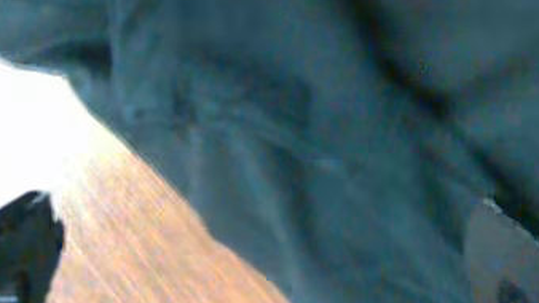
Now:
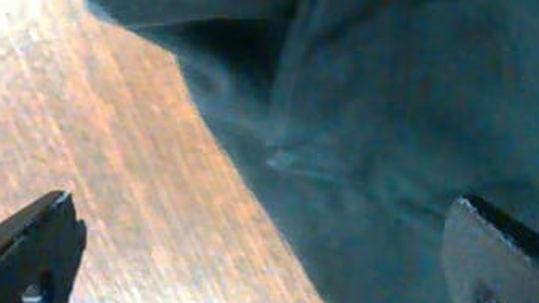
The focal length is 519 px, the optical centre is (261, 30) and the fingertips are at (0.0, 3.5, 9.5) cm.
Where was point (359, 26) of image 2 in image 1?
[151, 13]
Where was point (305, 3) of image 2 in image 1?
[110, 9]
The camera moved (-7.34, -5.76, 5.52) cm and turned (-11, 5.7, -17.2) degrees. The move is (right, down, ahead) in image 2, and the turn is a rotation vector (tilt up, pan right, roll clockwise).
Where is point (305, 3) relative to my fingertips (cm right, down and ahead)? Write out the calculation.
Same point in image 1: (110, 9)
Lens distortion: small
Without the rotation = (110, 9) rotated by (11, -5.7, 17.2) degrees = (76, -150)
Parallax in x = 76 - 305 = -229 px
Pixels from centre = 76 - 261 = -185 px
Depth = (focal length · move right - pixels from centre · move ahead) / parallax = (519 · (-7.34) - (-185) · 5.52) / (-229) = (-3809.46 - (-1021.2)) / (-229) = -2788.26 / (-229) = 12.2 cm
Right of the camera = (x - centre x) · depth / focal length = (305 - 261) · 12.2 / 519 = 1.0 cm
Down from the camera = (y - centre y) · depth / focal length = (3 - 30) · 12.2 / 519 = -0.6 cm
Offset = (right, down, depth) - fingertips = (1.0, -0.6, 12.2) - (0.0, 3.5, 9.5) = (1.0, -4.1, 2.7) cm
If I closed now, would that point be between the fingertips? no
